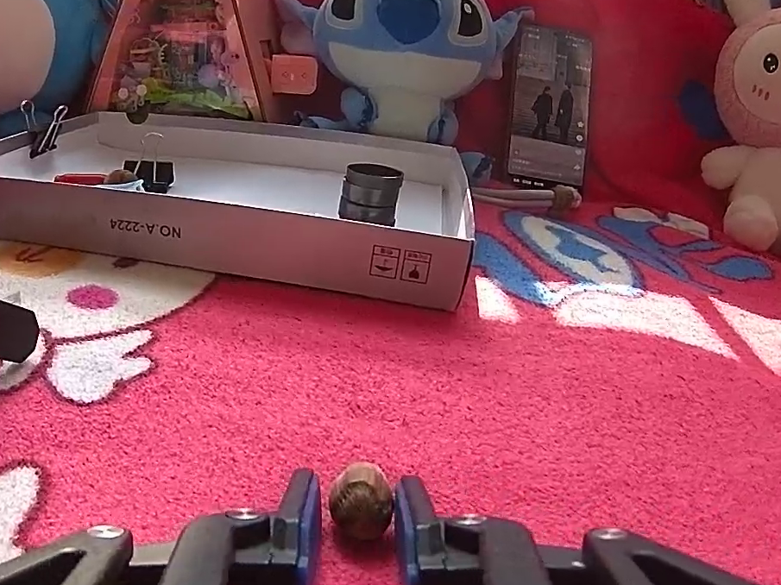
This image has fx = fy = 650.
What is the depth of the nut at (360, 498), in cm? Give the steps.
Actual size: about 2.1 cm
Endpoints: (350, 464), (373, 541)
Apparent size = sqrt((373 - 350)^2 + (541 - 464)^2) = 80 px
Depth = focal length * actual size / apparent size = 650 * 2.1 / 80 = 17.1 cm
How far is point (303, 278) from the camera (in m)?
0.291
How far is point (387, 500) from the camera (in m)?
0.160
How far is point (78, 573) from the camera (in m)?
0.074
